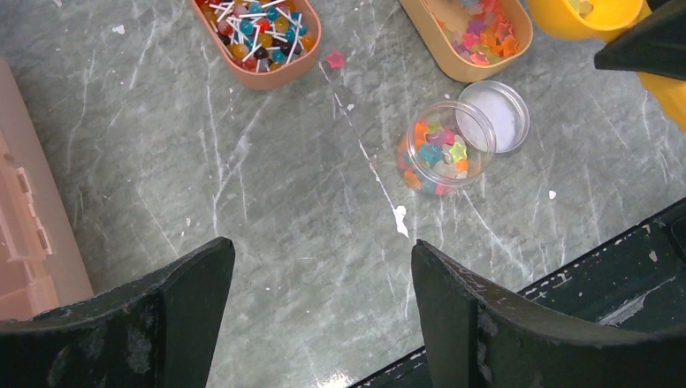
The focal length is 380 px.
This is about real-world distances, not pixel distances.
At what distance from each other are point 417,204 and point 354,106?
126 mm

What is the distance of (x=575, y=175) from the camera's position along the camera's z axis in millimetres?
434

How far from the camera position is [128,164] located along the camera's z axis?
1.231 feet

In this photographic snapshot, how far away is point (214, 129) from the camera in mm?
393

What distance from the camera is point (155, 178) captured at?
0.376 m

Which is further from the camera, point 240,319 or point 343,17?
point 343,17

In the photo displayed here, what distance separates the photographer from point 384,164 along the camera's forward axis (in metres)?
0.409

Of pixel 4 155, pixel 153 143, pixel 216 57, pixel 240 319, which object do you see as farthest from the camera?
pixel 216 57

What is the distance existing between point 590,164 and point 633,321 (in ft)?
0.570

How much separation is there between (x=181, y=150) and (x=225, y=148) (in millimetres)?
44

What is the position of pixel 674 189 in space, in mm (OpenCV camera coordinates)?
(387, -5, 447)

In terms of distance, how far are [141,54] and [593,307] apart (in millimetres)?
549

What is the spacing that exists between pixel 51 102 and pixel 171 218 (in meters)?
0.172

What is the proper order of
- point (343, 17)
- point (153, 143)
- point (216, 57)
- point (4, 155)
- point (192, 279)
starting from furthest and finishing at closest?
point (343, 17)
point (216, 57)
point (153, 143)
point (4, 155)
point (192, 279)

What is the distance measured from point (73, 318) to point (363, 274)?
0.326 m

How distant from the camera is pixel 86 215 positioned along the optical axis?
1.183 feet

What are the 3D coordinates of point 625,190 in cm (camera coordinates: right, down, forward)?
(32.4, -0.4, 43.8)

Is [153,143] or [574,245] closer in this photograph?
[153,143]

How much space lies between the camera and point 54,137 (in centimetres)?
37.1

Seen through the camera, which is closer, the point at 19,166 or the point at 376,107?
the point at 19,166

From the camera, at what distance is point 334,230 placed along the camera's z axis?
15.28 inches

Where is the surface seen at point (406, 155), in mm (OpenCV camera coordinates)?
(64, -39, 390)

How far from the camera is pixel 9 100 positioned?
13.02 inches
